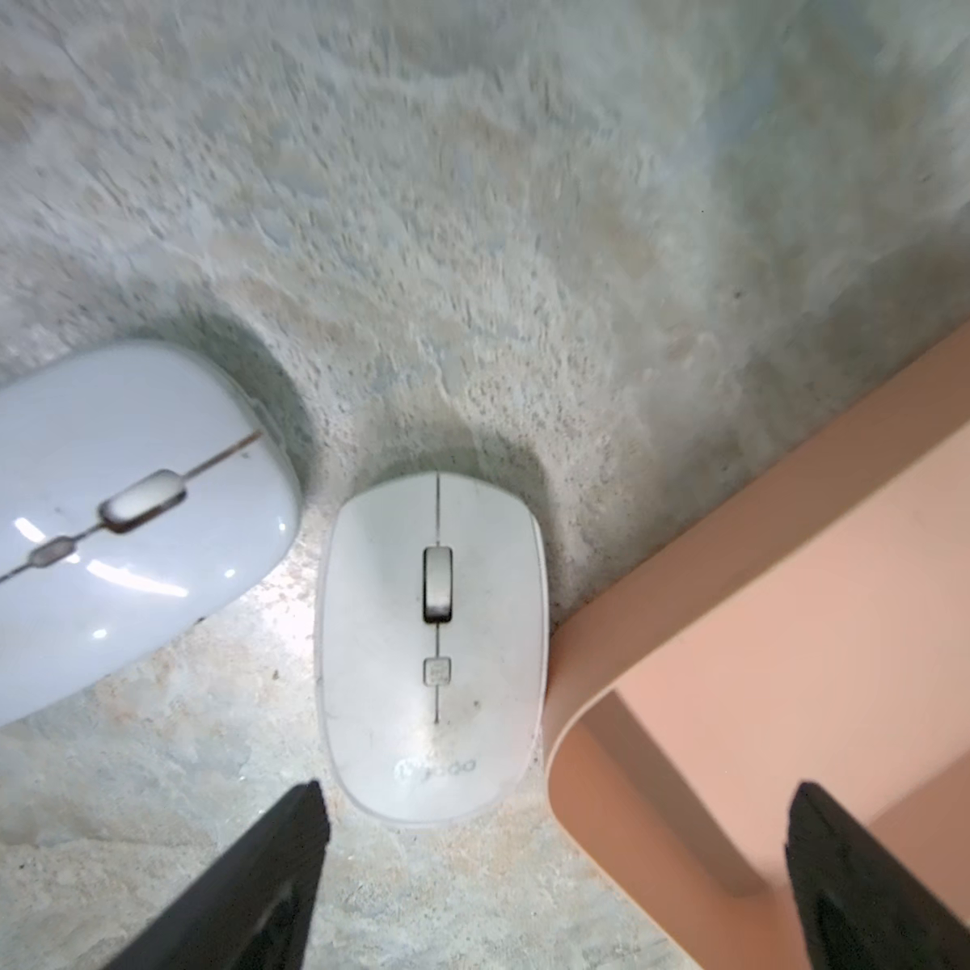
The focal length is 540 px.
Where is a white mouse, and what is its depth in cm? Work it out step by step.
Location: (431, 614)
Endpoints: (432, 473), (432, 824)
Span in the image = 824 − 473 = 351 px
True span ≈ 8.9 cm
Depth = focal length × true span / span in the image = 540 × 8.9 / 351 = 13.7 cm
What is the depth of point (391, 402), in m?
0.139
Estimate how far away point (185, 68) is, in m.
0.108
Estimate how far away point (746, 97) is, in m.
0.132
